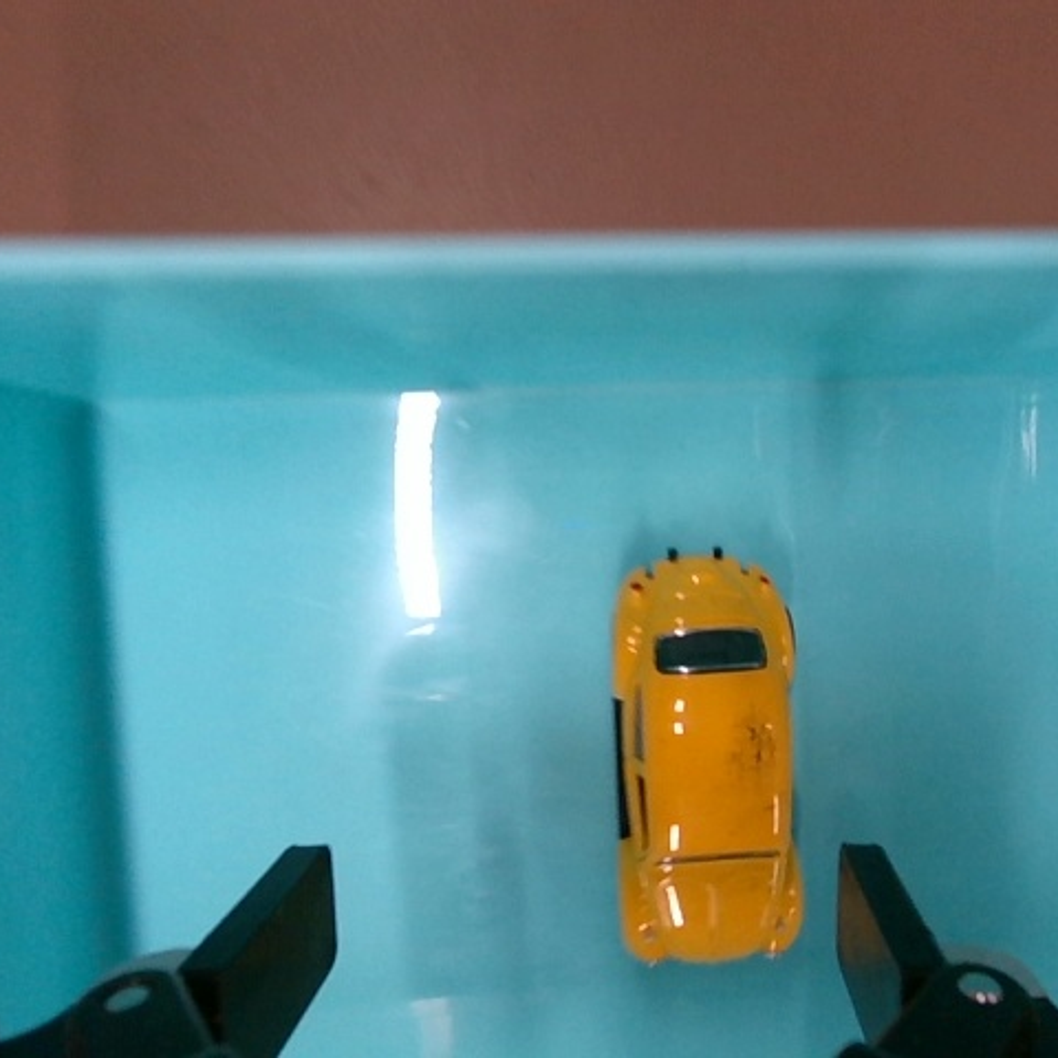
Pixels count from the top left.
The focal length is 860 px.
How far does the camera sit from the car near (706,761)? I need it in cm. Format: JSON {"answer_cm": 19.1}
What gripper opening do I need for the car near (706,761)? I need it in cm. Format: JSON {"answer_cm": 4.1}
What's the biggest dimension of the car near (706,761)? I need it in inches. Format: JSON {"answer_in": 3.7}
